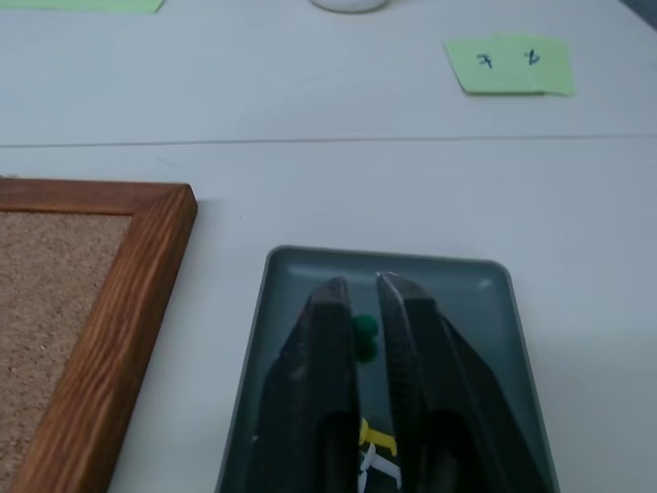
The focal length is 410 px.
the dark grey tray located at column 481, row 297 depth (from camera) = 6 inches
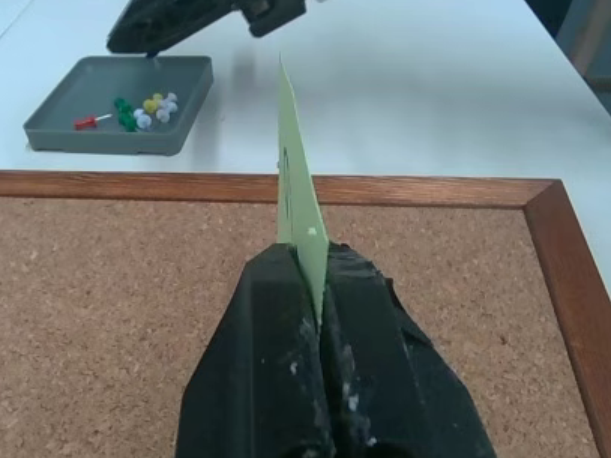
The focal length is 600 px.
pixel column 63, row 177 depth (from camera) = 11 inches
